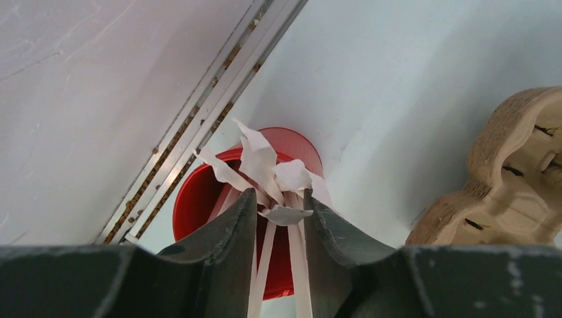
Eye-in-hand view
* **the spot at pixel x=399, y=67 distance to camera:** 29.5 cm.
* **the spot at pixel x=199, y=240 distance to camera:** 8.1 cm.
* **the spot at pixel x=273, y=301 distance to camera:** 36.3 cm.
* **the spot at pixel x=435, y=134 distance to camera:** 30.5 cm.
* **the spot at pixel x=179, y=106 distance to camera:** 35.7 cm.
* **the spot at pixel x=99, y=199 distance to camera:** 33.8 cm.
* **the spot at pixel x=15, y=126 depth:** 16.3 cm.
